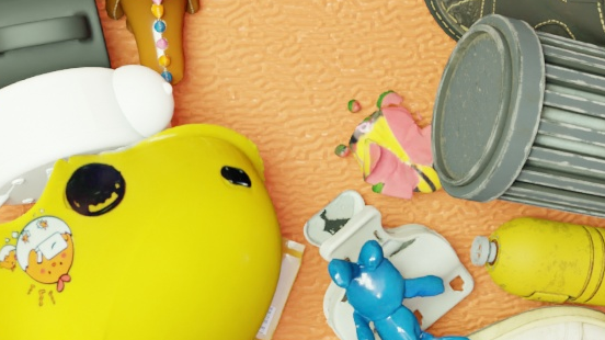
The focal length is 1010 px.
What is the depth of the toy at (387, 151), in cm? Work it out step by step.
Edge pixels: (363, 118), (435, 191)
Actual size ≈ 8.5 cm
Size in pixels = √((435 - 363)² + (191 - 118)²) = 103 px
Distance = focal length · actual size / size in pixels = 1010 · 8.5 / 103 = 83.3 cm
